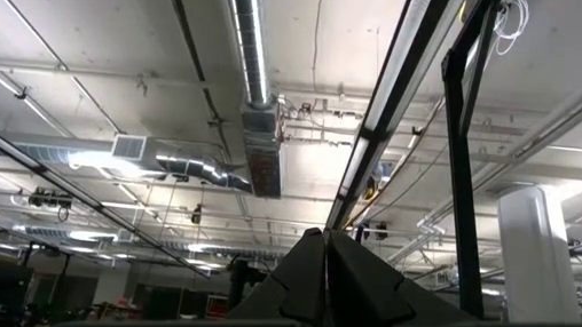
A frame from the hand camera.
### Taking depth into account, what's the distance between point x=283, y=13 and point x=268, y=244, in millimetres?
3607 millimetres.

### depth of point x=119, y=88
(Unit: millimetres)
2838 millimetres.

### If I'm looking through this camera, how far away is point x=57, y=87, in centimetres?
287.2 centimetres.

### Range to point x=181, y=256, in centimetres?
479.7 centimetres.

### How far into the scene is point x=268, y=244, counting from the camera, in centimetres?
514.5 centimetres.

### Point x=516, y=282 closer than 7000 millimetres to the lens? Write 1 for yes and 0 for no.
1

